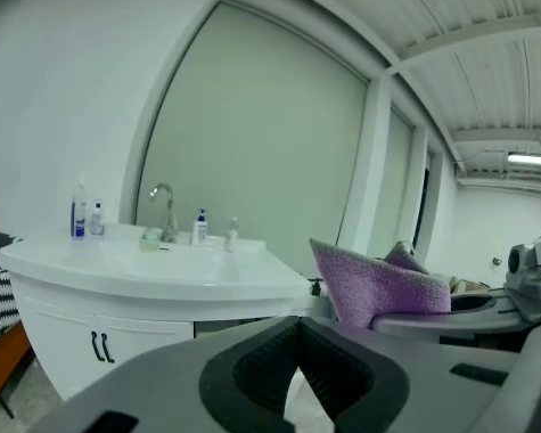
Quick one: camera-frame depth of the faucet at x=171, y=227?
73.9 cm
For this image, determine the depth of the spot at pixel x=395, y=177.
175.6 cm
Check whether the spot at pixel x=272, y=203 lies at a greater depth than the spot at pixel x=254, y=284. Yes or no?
yes
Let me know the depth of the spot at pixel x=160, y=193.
93.9 cm
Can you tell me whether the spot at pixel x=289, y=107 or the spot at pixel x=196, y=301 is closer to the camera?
the spot at pixel x=196, y=301
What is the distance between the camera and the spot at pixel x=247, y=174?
112.7 cm
